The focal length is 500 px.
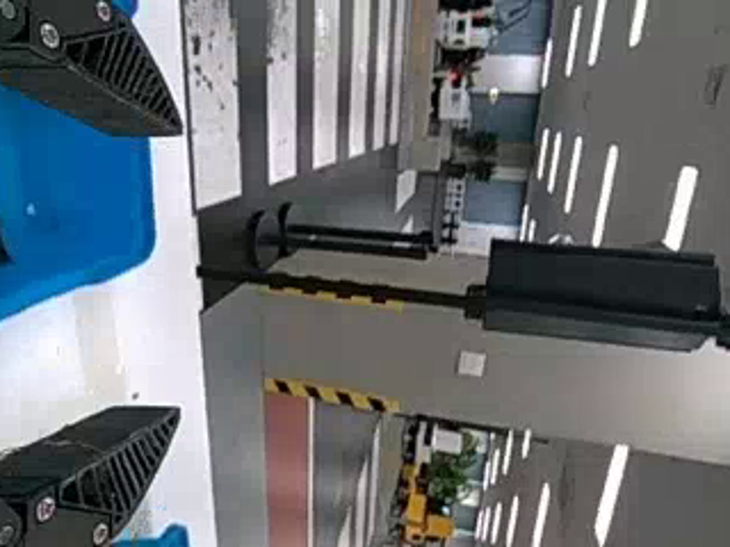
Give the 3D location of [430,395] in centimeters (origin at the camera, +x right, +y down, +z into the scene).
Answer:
(34.6, 65.5, 265.1)

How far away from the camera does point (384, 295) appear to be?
5.732 ft

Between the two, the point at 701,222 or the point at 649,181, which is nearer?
the point at 701,222

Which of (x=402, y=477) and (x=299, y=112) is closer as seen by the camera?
(x=299, y=112)

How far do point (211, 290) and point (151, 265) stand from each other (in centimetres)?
170.2

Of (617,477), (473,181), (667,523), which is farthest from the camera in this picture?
(473,181)

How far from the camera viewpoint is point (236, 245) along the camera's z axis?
7.874 ft

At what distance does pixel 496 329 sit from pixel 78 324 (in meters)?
1.553

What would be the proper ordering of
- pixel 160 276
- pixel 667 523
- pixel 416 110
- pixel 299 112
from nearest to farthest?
1. pixel 160 276
2. pixel 299 112
3. pixel 667 523
4. pixel 416 110

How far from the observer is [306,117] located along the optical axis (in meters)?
3.152

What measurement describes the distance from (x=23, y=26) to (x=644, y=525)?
4.886m

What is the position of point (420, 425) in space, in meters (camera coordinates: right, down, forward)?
(1.118, 3.063, 9.967)

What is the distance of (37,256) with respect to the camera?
0.366 m

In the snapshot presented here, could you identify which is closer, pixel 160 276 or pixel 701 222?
pixel 160 276

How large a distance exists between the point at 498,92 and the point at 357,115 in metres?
9.616

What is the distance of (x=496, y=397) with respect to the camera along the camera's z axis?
2.564m

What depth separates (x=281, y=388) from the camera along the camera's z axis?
2860 mm

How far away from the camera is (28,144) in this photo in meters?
0.385

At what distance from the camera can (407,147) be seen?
6984mm

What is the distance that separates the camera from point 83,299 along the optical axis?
461 millimetres

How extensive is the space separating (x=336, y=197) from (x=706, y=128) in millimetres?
2830

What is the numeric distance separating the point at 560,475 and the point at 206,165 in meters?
6.048

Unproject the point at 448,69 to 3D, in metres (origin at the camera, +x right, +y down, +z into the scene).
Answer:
(1.531, -3.776, 9.098)
